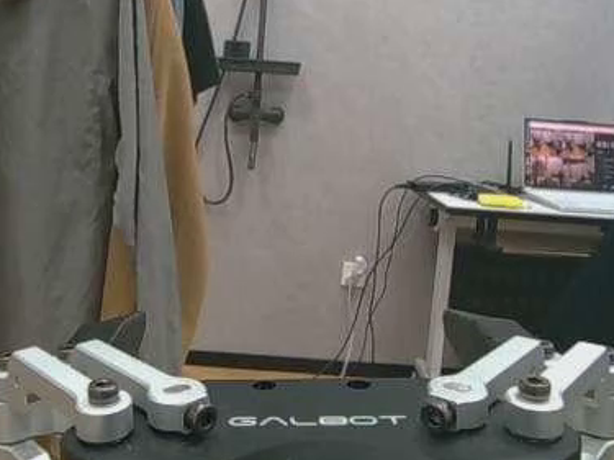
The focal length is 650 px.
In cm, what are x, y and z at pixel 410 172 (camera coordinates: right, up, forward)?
(36.3, 20.6, 231.1)

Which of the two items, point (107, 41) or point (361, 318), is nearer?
point (107, 41)

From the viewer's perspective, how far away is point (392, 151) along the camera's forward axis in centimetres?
229.3

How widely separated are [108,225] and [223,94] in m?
1.462

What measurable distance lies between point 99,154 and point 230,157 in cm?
147.9

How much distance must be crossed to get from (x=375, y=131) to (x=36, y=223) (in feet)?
5.356

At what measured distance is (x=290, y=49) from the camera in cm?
220.2

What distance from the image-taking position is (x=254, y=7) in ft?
7.086

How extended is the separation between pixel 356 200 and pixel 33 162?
1626 millimetres

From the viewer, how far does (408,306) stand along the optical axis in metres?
2.399

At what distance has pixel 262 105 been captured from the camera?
2231mm

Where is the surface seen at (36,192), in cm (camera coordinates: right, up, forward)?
(-33.7, 4.7, 78.4)

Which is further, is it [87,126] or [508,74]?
[508,74]

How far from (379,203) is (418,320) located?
1.482 ft

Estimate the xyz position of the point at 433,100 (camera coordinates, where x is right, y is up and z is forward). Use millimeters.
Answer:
(440, 455, 2265)

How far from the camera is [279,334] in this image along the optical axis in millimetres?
2406

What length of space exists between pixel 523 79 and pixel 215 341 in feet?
4.735

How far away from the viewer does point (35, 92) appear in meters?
0.767

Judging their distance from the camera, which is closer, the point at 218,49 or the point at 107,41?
the point at 107,41

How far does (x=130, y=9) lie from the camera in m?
0.728

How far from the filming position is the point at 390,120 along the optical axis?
227.0 centimetres
